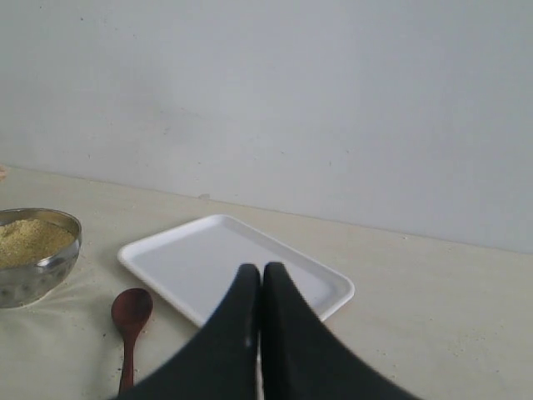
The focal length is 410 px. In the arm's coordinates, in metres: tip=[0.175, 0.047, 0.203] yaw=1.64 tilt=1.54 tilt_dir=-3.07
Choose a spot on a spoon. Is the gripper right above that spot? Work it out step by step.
Spoon: at (130, 320)
Where the gripper would land: below the image
Error right in the image ≈ -0.116 m
Error up in the image ≈ 0.234 m
Image right, in the arm's axes = (cos(yaw), sin(yaw)) = (cos(1.64), sin(1.64)) = (-0.069, 0.998)
Image up, in the arm's axes = (-sin(yaw), cos(yaw)) = (-0.998, -0.069)
Move = error right × image right + error up × image up = -0.116 × (-0.069, 0.998) + 0.234 × (-0.998, -0.069) = (-0.226, -0.132) m
Goal = tip + move = (0.175, 0.047) + (-0.226, -0.132) = (-0.051, -0.085) m
Distance to move = √((-0.226)² + (-0.132)²) = 0.262 m
Lined up (within 0.02 m)? 0.262 ≥ 0.02, so no
